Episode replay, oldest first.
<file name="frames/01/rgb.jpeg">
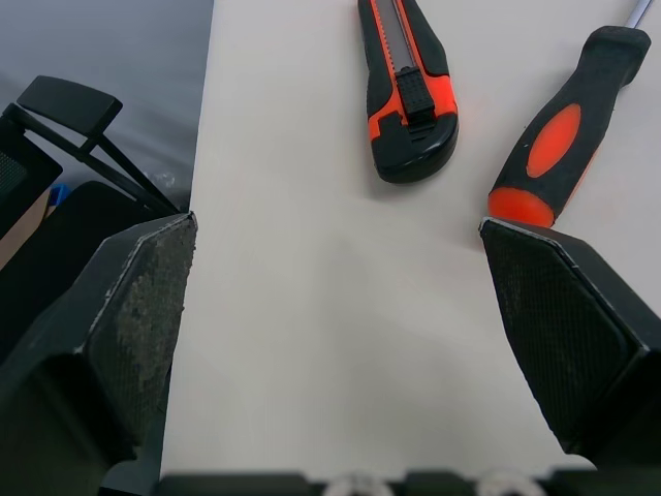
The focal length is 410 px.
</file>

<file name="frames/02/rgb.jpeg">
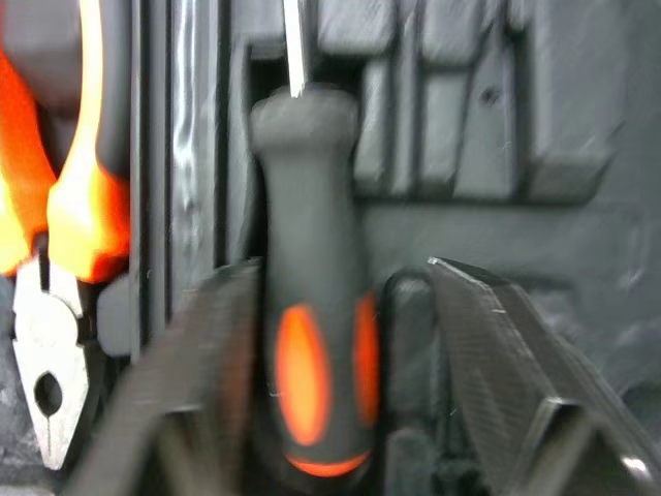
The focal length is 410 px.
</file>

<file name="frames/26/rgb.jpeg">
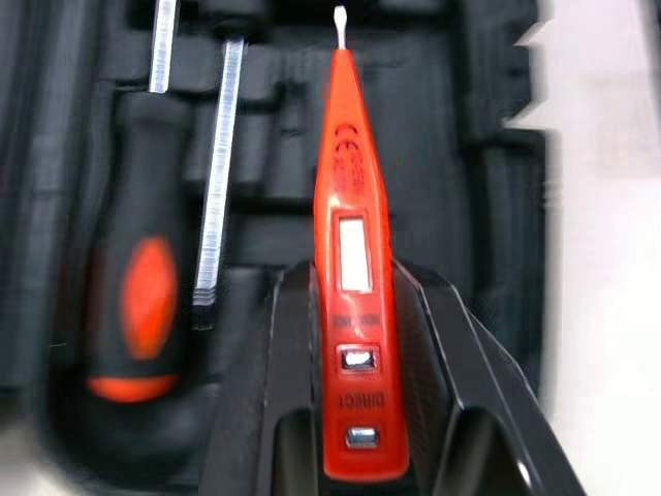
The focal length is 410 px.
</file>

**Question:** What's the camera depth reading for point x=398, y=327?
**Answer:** 8.6 centimetres

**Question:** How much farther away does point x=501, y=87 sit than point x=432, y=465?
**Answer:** 7.3 centimetres

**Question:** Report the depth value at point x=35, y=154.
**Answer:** 12.0 centimetres

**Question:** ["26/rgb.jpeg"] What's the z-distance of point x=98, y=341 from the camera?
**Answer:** 11.5 centimetres

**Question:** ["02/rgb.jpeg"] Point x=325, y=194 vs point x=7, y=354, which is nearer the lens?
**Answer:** point x=325, y=194

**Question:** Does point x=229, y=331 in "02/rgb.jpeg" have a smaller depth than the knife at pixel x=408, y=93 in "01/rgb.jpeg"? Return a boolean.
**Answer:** true

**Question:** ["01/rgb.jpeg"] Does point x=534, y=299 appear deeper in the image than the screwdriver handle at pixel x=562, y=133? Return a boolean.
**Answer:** false

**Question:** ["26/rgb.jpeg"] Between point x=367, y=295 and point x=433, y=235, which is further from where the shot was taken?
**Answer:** point x=433, y=235

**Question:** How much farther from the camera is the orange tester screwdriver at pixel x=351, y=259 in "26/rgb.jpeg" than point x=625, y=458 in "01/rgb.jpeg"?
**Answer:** 3.2 centimetres

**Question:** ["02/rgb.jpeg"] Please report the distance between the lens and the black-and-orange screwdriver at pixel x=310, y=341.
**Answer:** 7.9 centimetres

